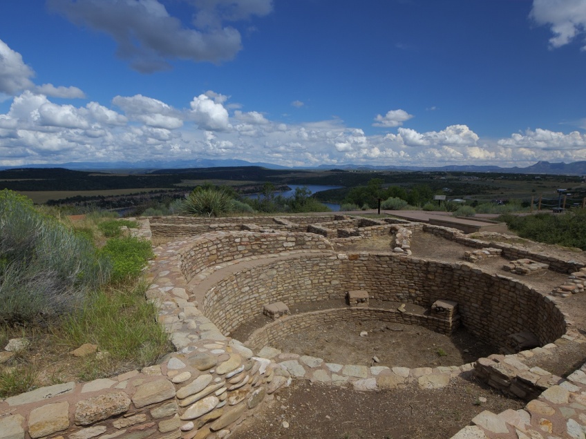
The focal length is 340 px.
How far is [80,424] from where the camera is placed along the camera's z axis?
264cm

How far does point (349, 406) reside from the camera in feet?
12.8

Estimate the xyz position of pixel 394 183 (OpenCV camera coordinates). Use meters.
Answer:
(24.08, -8.44, 76.61)

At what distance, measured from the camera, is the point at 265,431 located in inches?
138

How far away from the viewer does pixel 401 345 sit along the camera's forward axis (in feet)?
25.4

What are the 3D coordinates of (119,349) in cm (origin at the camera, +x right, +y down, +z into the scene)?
(-169, 129, 352)

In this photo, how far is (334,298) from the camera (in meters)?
9.63

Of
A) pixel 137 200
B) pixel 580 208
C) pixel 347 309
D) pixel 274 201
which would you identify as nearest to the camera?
pixel 347 309

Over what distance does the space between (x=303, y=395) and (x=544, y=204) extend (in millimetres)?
31441

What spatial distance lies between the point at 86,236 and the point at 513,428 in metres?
7.98

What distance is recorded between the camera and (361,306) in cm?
923

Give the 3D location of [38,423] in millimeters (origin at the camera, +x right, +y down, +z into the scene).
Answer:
(-1748, 1422, 2524)

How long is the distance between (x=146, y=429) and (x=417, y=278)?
25.7 ft

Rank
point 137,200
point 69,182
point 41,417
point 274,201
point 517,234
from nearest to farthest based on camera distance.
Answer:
1. point 41,417
2. point 517,234
3. point 274,201
4. point 137,200
5. point 69,182

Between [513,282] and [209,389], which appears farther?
[513,282]

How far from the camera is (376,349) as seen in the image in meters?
7.55

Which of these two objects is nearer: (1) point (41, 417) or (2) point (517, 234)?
(1) point (41, 417)

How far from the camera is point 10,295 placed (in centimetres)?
390

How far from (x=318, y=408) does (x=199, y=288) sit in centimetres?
379

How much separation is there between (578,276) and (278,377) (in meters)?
7.22

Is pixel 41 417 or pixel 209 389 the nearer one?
pixel 41 417

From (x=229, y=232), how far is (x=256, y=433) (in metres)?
6.41

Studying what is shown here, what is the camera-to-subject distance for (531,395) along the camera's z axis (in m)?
3.81
